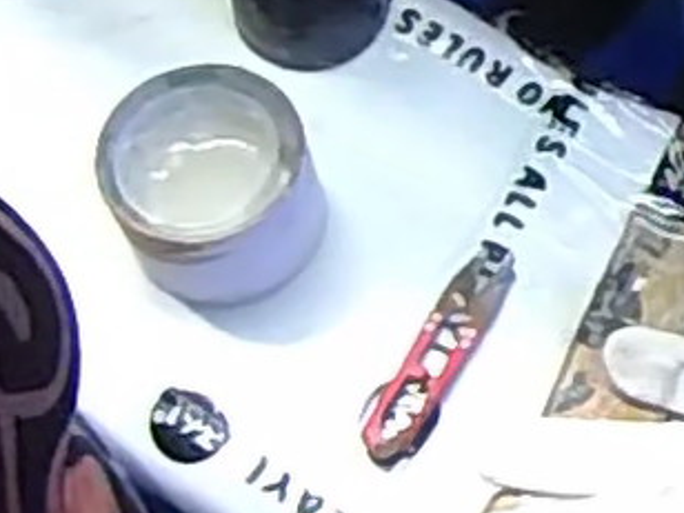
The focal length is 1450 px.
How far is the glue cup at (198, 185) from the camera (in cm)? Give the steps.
Edges: (210, 64), (210, 305)
Real span: about 10.0 cm
Span in pixels = 305 - 64 = 241 px
Depth = focal length * real span / span in pixels = 1450 * 10.0 / 241 = 60.2 cm
